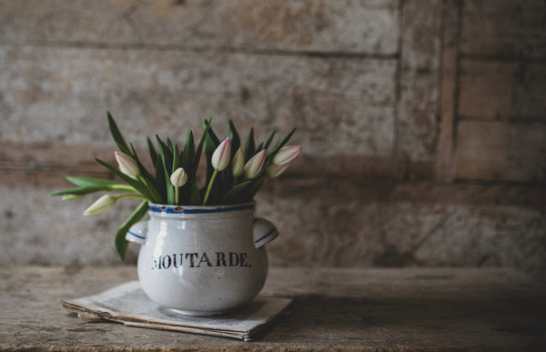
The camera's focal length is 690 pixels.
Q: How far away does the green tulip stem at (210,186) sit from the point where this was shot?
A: 88.8 centimeters
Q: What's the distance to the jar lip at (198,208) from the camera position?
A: 87.4 centimeters
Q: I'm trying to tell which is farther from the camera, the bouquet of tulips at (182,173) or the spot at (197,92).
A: the spot at (197,92)
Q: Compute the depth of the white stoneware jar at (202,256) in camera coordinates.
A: 86.8 centimeters
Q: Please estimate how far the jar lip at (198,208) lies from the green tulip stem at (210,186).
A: 3.5 centimeters
